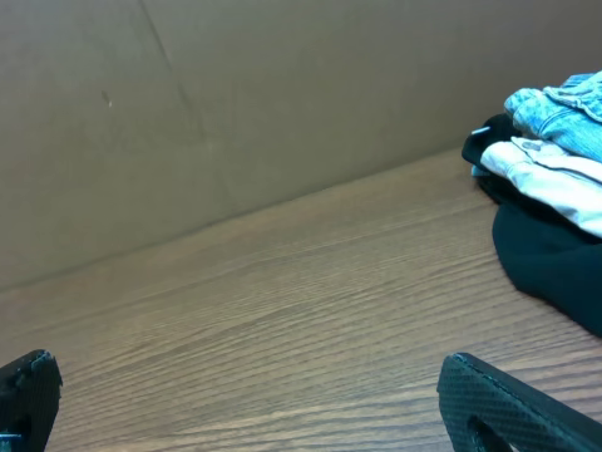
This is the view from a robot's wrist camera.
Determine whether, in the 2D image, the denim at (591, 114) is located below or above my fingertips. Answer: Above.
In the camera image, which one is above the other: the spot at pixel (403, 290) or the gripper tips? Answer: The spot at pixel (403, 290).
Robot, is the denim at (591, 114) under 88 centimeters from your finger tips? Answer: Yes.
